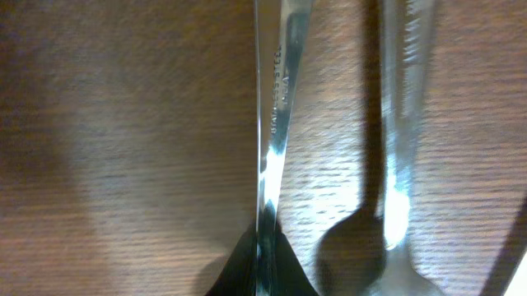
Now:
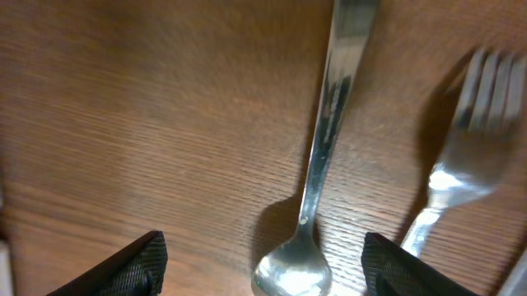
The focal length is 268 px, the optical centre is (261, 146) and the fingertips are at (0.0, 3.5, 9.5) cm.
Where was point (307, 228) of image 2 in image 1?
[398, 253]
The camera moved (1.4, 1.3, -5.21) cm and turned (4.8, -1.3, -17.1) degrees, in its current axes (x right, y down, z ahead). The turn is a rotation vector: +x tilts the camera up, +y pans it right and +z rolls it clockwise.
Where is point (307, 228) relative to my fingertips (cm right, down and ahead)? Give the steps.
Match in image 1: (398, 253)
Lens distortion: small
Corrected for the turn = (398, 253) rotated by (-4.8, 1.3, 17.1) degrees = (369, 320)
Parallax in y = 320 - 228 = 92 px
Pixels from centre = 320 - 146 = 174 px
Depth = (focal length · move down - pixels from centre · move ahead) / parallax = (268 · 1.3 - 174 · (-5.21)) / 92 = (348.4 - (-906.54)) / 92 = 1254.94 / 92 = 13.6 cm
Right of the camera = (x - centre x) · depth / focal length = (307 - 261) · 13.6 / 268 = 2.3 cm
Down from the camera = (y - centre y) · depth / focal length = (228 - 146) · 13.6 / 268 = 4.2 cm
Offset = (right, down, depth) - fingertips = (2.3, 4.2, 13.6) - (0.0, 3.5, 9.5) = (2.3, 0.7, 4.1) cm
Between the fingers? no
